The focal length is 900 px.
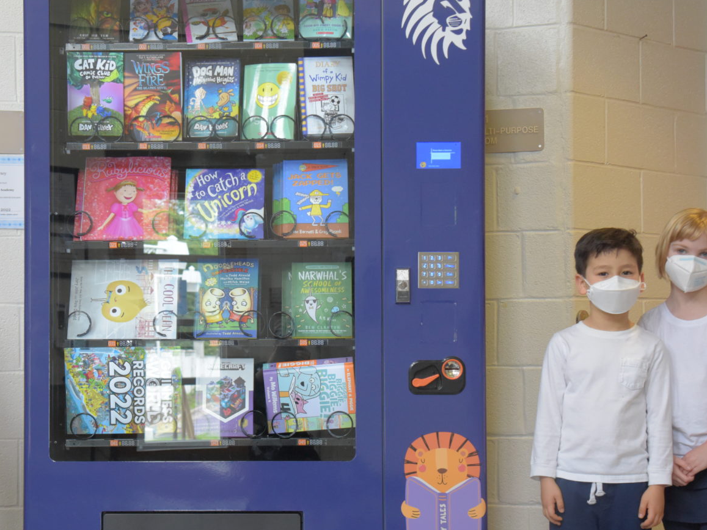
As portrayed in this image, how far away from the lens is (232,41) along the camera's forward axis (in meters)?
2.47

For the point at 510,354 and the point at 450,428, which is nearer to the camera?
the point at 450,428

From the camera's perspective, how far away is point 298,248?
2.53m

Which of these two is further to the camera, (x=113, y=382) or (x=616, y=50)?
(x=616, y=50)

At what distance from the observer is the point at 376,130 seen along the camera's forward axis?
2.46 m

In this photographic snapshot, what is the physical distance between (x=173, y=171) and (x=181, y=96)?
0.22m

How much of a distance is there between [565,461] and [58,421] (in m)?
1.37

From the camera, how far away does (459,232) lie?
2.48 meters

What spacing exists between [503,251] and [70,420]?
1526mm

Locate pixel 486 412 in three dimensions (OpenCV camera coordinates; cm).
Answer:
(41, 46, 285)

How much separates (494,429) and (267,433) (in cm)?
91

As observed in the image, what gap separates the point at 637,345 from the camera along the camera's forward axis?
2481 mm

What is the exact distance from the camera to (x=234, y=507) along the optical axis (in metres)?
2.36

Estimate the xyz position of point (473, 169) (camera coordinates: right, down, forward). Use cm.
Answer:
(32, -26, 249)

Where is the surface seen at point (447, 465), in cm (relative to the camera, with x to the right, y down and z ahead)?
(25, 54, 243)

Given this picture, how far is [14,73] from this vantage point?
2929 millimetres

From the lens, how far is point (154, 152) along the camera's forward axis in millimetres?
2491

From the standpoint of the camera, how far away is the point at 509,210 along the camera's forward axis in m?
3.10

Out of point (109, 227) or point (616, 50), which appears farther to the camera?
point (616, 50)

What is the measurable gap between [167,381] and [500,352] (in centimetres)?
118

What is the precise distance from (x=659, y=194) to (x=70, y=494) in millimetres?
2275
